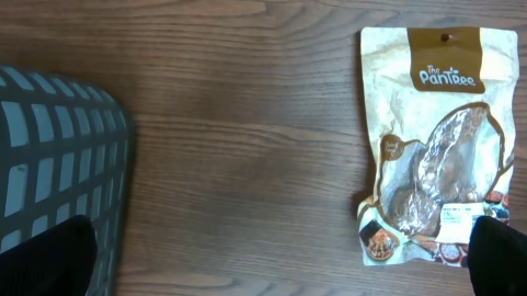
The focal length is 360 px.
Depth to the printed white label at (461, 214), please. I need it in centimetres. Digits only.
32.7
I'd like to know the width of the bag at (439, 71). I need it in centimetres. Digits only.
13.6
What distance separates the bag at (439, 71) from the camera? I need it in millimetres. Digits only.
323
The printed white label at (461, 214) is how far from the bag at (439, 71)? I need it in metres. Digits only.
0.133
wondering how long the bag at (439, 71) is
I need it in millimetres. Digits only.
218
